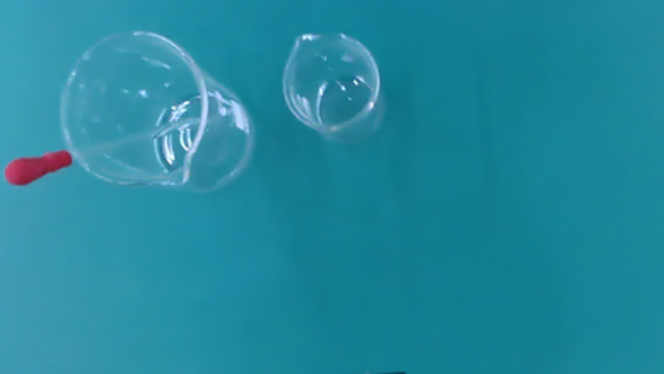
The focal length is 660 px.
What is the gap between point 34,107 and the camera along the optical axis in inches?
20.36

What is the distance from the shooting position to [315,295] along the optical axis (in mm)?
467

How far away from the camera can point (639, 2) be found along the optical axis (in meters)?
0.44

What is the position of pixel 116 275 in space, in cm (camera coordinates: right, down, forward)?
(-15.8, 6.5, 49.4)

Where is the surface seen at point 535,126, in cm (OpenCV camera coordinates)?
(14.0, -4.1, 45.0)

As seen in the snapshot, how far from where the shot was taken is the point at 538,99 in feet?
1.48

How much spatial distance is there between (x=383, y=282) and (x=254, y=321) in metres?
0.10

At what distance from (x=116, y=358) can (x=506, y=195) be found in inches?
11.96

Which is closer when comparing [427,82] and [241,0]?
[427,82]

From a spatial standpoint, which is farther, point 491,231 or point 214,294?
point 214,294

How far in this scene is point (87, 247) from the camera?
1.640 feet

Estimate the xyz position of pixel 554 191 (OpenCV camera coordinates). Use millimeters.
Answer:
(151, 3, 444)

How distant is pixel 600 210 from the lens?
43.7 cm

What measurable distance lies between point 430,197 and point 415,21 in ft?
0.41

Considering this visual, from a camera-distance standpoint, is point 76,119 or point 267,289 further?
point 267,289

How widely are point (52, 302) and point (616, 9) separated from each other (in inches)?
17.83

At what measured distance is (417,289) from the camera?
1.491 feet

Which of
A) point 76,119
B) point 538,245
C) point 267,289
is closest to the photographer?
point 76,119

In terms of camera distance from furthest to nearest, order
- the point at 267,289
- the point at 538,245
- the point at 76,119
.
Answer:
1. the point at 267,289
2. the point at 538,245
3. the point at 76,119

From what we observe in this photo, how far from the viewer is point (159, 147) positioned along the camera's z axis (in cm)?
49.3

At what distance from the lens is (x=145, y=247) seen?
492 mm

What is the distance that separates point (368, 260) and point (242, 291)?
0.09m

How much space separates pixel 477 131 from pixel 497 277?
10.2cm
